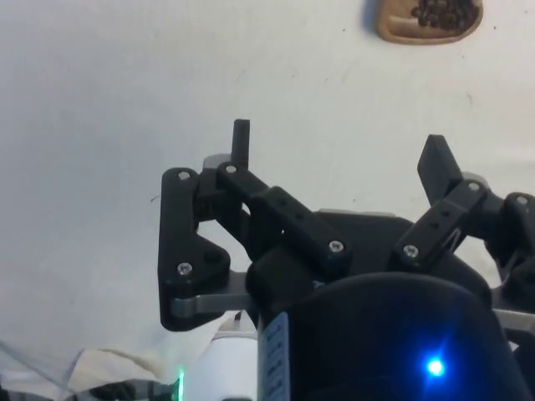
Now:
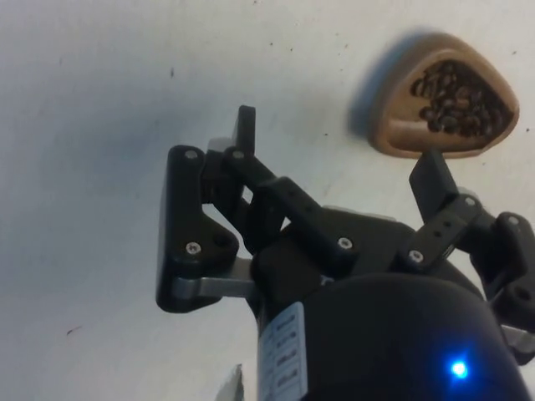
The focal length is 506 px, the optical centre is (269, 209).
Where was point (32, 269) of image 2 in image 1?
[132, 140]
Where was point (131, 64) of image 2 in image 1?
out of view
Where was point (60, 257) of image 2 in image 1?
[153, 131]
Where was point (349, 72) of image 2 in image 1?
out of view
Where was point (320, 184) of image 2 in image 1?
[340, 72]
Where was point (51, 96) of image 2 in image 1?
out of view
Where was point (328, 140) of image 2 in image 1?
[346, 35]
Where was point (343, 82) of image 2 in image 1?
out of view
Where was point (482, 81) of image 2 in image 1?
out of view
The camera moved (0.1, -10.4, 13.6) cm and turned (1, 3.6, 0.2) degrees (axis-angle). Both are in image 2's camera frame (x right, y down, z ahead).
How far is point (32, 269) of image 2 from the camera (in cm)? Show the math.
Match in image 1: (132, 140)
Lens distortion: small
Corrected for the turn = (132, 140) rotated by (-1, -3.6, -0.2) degrees = (97, 148)
Disparity in y = 148 - 269 = -121 px
Pixels from centre = 148 - 209 = -61 px
Depth = (focal length × move down - pixels from centre × move ahead) / disparity = (506 × (-10.4) - (-61) × 13.6) / (-121) = (-5262.4 - (-829.6)) / (-121) = -4432.8 / (-121) = 36.6 cm
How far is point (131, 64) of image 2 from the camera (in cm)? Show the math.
Match in image 1: out of view, so can't triangulate
Depth ≈ 28.1 cm
